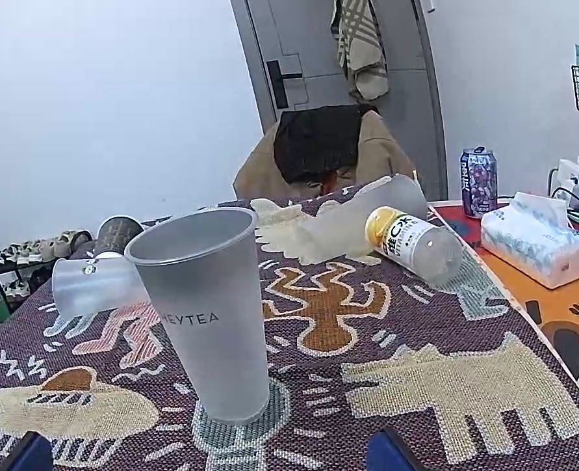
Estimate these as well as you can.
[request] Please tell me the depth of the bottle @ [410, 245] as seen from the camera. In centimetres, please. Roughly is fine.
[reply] 45
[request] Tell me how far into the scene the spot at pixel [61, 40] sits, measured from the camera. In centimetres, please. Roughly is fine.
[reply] 169
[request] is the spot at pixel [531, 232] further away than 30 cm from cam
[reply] yes
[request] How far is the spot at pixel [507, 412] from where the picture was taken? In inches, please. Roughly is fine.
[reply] 10
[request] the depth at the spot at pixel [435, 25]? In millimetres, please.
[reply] 1628
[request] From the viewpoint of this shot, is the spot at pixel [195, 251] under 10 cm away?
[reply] no
